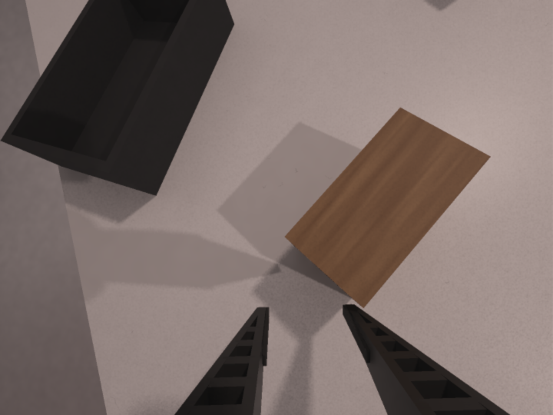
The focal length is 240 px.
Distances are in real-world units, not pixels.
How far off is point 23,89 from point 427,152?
8.472 feet

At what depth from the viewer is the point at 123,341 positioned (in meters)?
0.153

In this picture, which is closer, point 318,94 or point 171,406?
point 171,406

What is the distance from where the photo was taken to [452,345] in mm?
119

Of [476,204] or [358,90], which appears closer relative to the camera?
[476,204]

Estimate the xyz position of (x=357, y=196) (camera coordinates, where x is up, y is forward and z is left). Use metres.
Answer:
(0.005, 0.101, -0.034)

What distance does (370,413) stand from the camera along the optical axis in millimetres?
118

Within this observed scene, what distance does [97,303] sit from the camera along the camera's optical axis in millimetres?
164

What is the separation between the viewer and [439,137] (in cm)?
10.1

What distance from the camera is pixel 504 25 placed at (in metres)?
0.160

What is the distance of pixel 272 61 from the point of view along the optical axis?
0.629 feet

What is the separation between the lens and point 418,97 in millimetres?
159

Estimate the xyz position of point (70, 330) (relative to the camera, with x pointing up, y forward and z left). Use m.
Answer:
(-0.569, 1.134, 0.958)

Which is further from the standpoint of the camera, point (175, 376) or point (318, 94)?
point (318, 94)

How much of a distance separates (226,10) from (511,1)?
0.664ft

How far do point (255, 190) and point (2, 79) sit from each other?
275.6 centimetres

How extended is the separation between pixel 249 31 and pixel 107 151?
0.153m
